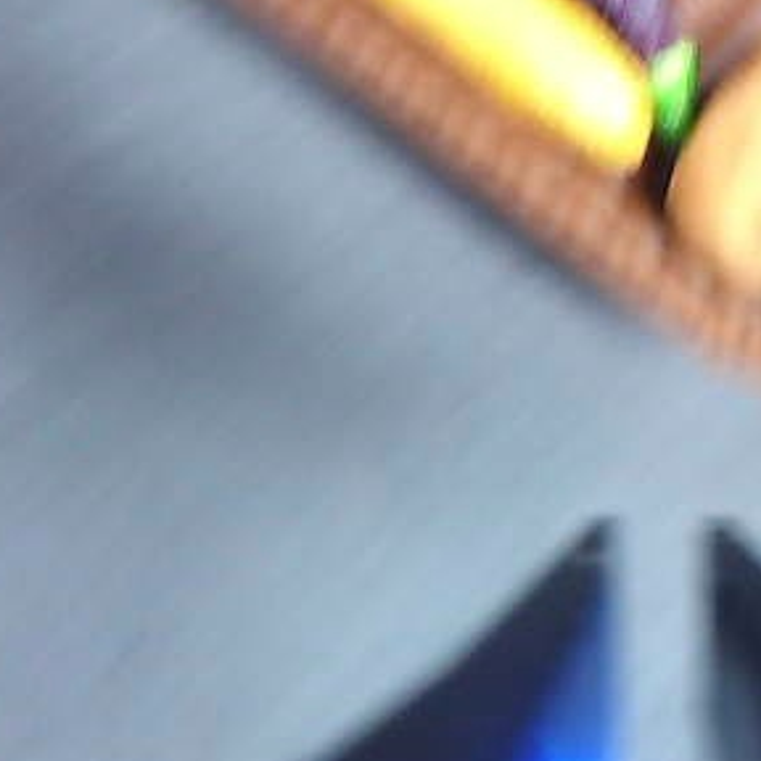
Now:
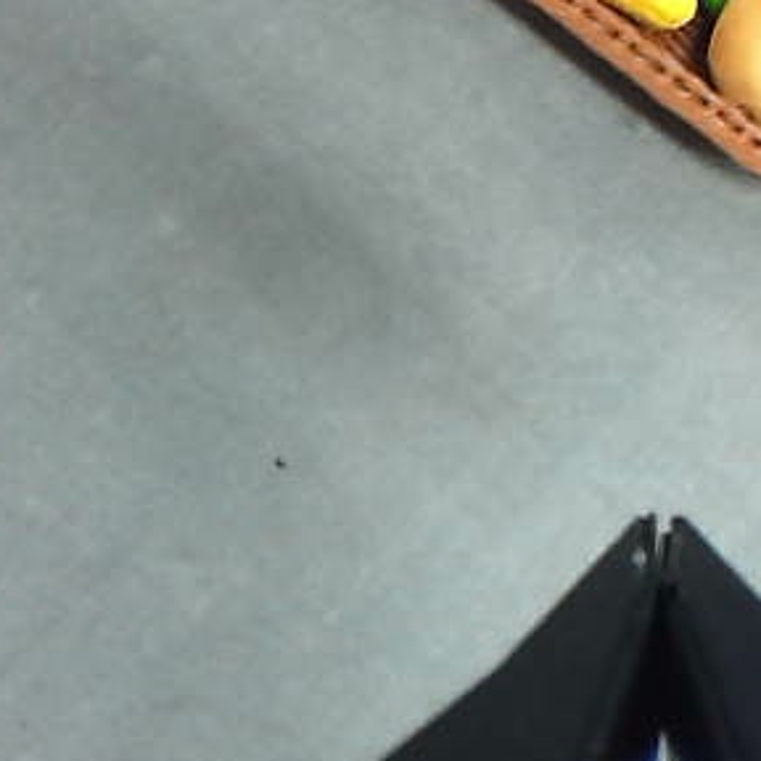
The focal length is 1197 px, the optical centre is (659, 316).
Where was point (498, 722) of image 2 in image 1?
on the gripper
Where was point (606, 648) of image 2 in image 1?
on the gripper
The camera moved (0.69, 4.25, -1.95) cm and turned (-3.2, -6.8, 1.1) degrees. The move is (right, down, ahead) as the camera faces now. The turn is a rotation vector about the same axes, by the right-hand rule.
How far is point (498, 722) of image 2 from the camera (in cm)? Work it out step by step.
In image 1: it moves with the camera, so can't triangulate
Depth by eye ~ 8.7 cm
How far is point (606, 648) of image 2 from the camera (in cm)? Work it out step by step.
In image 1: it moves with the camera, so can't triangulate
Depth by eye ~ 9.8 cm
